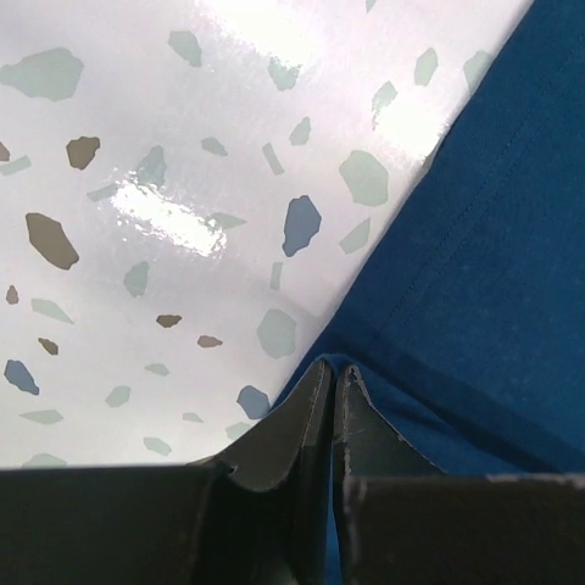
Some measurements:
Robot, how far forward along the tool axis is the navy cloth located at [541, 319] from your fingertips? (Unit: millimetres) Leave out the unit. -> 35
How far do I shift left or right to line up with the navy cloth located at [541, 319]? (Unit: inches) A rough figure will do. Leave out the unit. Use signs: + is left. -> -3
